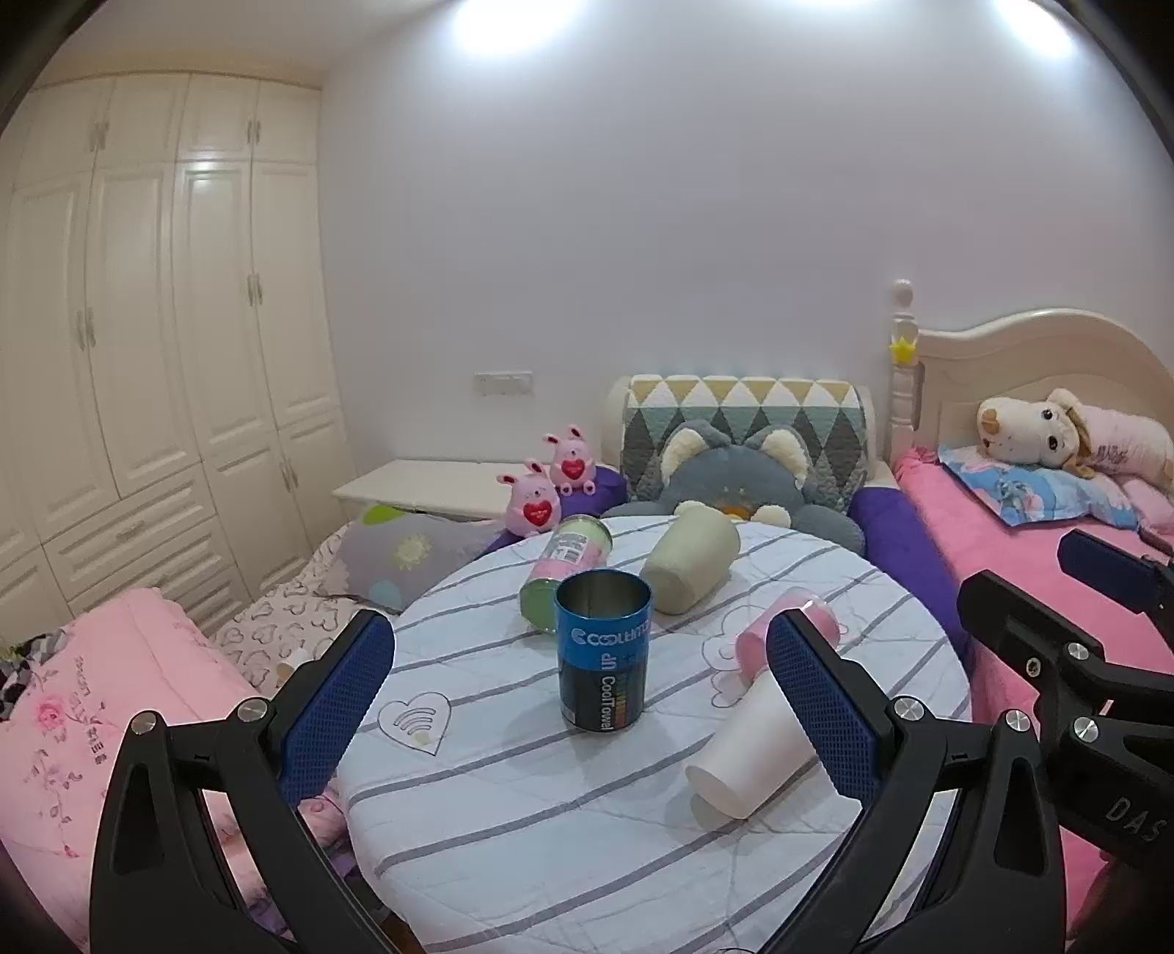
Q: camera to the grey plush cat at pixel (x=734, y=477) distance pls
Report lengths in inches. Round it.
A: The grey plush cat at pixel (x=734, y=477) sits about 38 in away.
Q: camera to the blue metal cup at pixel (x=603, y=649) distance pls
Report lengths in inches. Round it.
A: The blue metal cup at pixel (x=603, y=649) sits about 10 in away.
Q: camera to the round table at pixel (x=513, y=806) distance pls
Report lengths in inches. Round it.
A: The round table at pixel (x=513, y=806) sits about 9 in away.
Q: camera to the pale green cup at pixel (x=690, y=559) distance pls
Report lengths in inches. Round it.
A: The pale green cup at pixel (x=690, y=559) sits about 16 in away.
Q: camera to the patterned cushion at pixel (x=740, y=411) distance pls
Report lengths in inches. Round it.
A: The patterned cushion at pixel (x=740, y=411) sits about 42 in away.
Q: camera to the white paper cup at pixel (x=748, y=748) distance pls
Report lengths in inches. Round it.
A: The white paper cup at pixel (x=748, y=748) sits about 8 in away.
